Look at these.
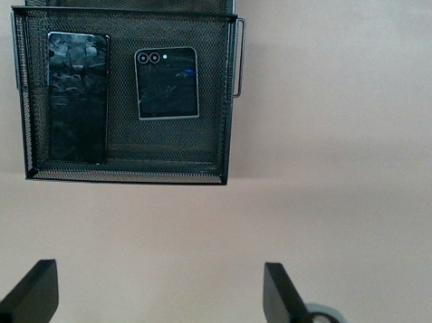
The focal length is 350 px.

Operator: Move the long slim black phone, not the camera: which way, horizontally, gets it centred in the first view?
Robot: right
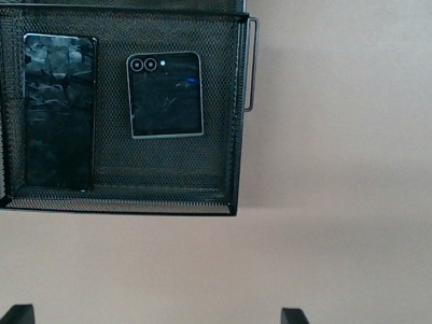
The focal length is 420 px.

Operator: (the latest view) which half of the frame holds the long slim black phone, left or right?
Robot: left
